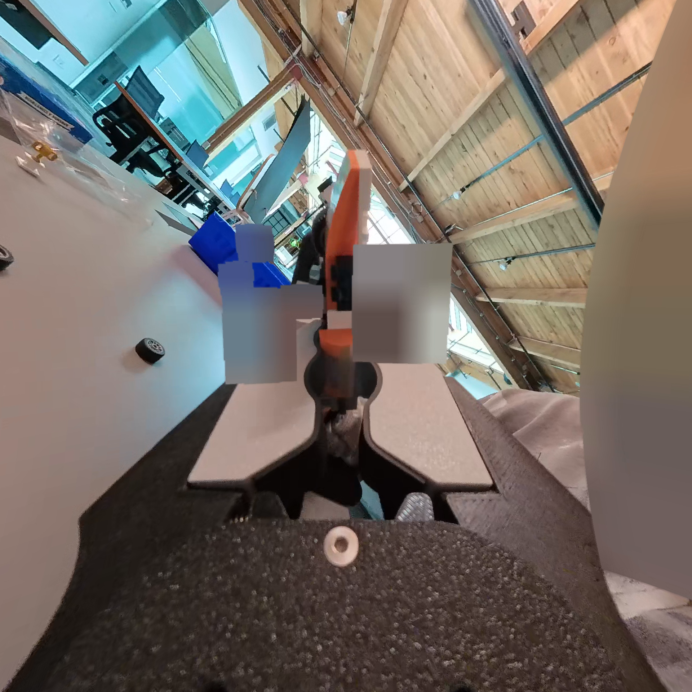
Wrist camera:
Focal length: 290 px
In this image, which is closer: the surface at (21,600) or the table at (93,299)? Tell me briefly.
Answer:
The surface at (21,600) is nearer.
Estimate the distance that separates the orange-and-white lego car at (342,239) and the table at (93,299). Tell me briefly.
Answer:
Estimated: 260 millimetres.
So how far away from us is the surface at (23,154) in this picture? Tell me briefly.
Answer:
304 millimetres from the camera.
What's the z-distance of the surface at (300,249) from the camera? Tell me briefly.
Answer:
Its depth is about 277 millimetres.
Of the two, the orange-and-white lego car at (342,239) and the surface at (107,92), which one is farther back? Tell me briefly.
Answer:
It would be the surface at (107,92).
Is the surface at (11,688) nearer the camera than the surface at (390,3) is? Return a boolean.
Answer:
true
